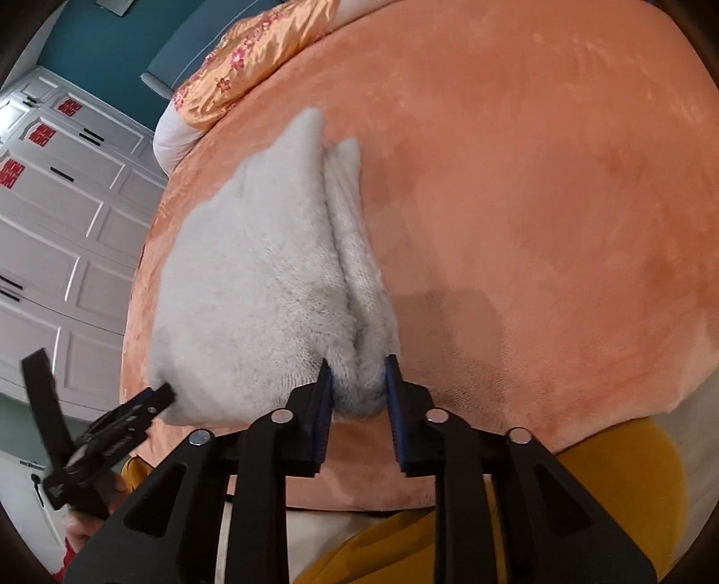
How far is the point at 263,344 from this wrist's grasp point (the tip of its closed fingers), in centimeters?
5.3

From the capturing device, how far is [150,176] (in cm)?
143.2

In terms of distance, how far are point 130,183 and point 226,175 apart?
1.61 m

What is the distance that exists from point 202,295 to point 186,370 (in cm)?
5.7

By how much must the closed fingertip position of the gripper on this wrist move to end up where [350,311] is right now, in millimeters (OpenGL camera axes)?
(-5, 28, -3)

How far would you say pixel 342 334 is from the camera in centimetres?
12.2

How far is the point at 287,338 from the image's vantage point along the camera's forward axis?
13.1 cm

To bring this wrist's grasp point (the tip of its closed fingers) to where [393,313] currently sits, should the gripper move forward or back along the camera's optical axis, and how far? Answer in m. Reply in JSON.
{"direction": "forward", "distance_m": 0.026}

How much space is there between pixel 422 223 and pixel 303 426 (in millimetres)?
139

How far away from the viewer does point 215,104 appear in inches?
28.80

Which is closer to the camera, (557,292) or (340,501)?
(557,292)

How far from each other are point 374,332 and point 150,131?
98.68 inches

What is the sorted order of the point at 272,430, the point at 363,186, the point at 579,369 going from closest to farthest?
the point at 272,430
the point at 579,369
the point at 363,186

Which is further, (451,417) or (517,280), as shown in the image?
(517,280)

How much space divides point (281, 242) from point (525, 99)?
21.7 centimetres

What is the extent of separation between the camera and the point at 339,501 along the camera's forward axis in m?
0.14

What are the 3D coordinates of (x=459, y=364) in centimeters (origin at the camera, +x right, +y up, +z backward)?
(5.1, -3.6, -13.1)

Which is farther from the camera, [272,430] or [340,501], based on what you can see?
[340,501]

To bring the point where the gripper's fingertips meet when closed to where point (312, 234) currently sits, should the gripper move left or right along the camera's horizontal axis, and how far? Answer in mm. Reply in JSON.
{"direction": "left", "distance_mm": 26}

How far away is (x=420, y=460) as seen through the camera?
64 millimetres

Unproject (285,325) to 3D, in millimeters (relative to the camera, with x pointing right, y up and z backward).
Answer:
(-36, -16, -134)

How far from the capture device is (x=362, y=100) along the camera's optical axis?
0.27 metres

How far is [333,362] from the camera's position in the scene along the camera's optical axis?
4.51 inches

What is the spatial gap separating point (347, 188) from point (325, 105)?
23.5 centimetres

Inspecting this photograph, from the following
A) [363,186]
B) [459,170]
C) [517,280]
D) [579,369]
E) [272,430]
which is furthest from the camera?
[363,186]

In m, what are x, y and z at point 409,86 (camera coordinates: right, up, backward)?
(0.054, 0.218, -0.230)

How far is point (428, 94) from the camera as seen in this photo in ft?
0.69
